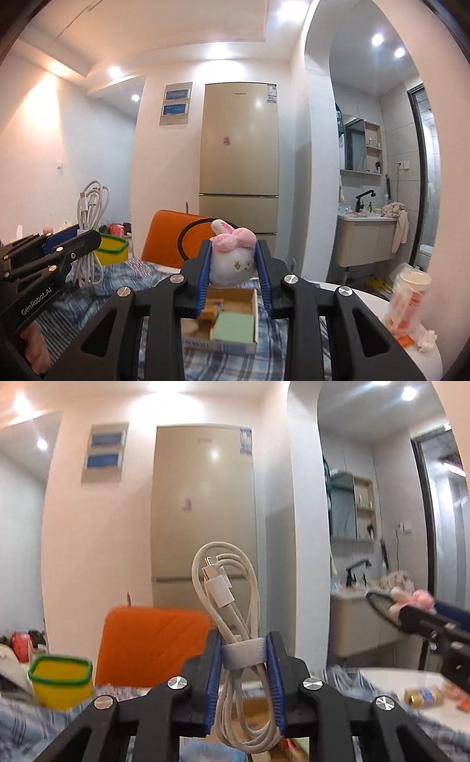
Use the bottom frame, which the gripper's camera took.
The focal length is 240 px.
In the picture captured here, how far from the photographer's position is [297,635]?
1.369m

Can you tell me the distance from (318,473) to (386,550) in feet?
3.927

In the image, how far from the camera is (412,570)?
5.636 ft

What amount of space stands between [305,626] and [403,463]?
5.858ft

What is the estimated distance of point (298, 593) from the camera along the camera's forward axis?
1.365 metres

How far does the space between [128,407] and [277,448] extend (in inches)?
49.13

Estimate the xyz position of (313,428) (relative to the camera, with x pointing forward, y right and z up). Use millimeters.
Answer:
(1382, 520, 974)

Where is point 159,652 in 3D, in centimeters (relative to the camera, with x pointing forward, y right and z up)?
(60.5, -20.2, -21.4)

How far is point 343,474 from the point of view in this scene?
190.3cm

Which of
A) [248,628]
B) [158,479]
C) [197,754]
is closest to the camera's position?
[248,628]

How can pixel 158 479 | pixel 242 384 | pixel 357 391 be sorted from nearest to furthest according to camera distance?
pixel 158 479, pixel 357 391, pixel 242 384

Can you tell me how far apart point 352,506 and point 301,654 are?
1.395 m

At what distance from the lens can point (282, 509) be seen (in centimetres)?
151.4

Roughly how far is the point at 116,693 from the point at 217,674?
464mm

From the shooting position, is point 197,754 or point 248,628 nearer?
point 248,628

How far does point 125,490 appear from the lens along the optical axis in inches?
60.02

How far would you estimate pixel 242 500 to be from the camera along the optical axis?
3.954 feet

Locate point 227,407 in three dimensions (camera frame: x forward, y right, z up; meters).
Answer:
(1.700, -0.069, 1.370)

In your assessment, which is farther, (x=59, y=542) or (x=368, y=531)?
(x=368, y=531)

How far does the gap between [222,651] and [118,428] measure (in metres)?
2.004

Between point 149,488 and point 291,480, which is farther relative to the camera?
point 149,488

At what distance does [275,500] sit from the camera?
62.93 inches

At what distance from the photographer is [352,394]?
1.382 meters
